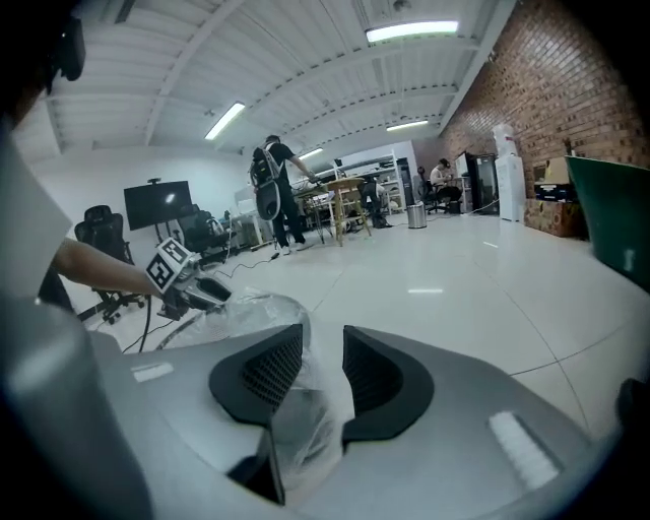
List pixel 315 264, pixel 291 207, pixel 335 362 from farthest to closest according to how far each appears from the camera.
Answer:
pixel 291 207, pixel 315 264, pixel 335 362

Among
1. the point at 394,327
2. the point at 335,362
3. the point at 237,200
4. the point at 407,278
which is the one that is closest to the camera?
the point at 335,362

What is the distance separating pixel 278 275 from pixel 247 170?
433.2cm

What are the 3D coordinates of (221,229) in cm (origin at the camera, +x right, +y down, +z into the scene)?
(-202.7, -52.3, 268.9)

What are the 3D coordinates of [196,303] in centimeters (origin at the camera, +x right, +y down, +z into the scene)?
(-26.6, 9.9, 25.8)

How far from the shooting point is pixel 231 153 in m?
3.463

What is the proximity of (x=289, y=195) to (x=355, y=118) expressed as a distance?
11.945 feet

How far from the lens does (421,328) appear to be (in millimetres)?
408

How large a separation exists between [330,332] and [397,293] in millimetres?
347

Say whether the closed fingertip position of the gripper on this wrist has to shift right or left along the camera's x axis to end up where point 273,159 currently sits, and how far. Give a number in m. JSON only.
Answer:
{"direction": "left", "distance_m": 0.571}

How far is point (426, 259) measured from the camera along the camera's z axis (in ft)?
2.932

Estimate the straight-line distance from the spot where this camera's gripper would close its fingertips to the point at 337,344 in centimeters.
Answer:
40.1

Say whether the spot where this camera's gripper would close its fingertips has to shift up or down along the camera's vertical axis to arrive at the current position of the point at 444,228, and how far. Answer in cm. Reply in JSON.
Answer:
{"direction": "up", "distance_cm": 38.7}

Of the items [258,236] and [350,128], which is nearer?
[258,236]

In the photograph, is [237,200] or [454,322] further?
[237,200]

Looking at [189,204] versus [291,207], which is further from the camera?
[189,204]

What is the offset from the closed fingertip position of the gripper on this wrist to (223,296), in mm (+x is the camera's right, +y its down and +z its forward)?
(-230, 43, 212)

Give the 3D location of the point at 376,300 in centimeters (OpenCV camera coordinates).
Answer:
(22.0, 19.0, 61.9)

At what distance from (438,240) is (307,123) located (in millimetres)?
4208

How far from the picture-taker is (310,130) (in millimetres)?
3682

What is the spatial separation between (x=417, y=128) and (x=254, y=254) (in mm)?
5839

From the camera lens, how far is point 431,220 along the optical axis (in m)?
2.195

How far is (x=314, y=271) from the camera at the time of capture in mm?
1113

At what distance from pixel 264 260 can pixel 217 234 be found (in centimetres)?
153.5

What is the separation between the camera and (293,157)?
1.648m

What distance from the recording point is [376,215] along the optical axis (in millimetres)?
2423

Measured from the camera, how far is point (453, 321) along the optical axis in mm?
386
